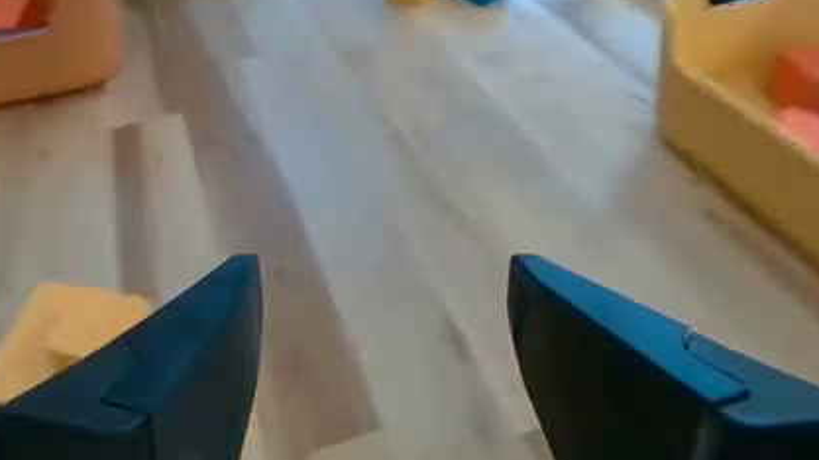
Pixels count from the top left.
(1) Please give the horizontal and the vertical move that line up the jaws with the orange block at [61, 335].
Options: right 11.0 centimeters; up 8.3 centimeters | left 11.0 centimeters; down 8.3 centimeters | left 11.0 centimeters; up 8.3 centimeters | right 11.0 centimeters; down 8.3 centimeters
Solution: left 11.0 centimeters; down 8.3 centimeters
(2) How much further along its pointing direction must the tool tip go to reach the level of the orange block at [61, 335]?
Options: 17.6 centimeters | 10.1 centimeters | 3.4 centimeters | 5.9 centimeters
Solution: 10.1 centimeters
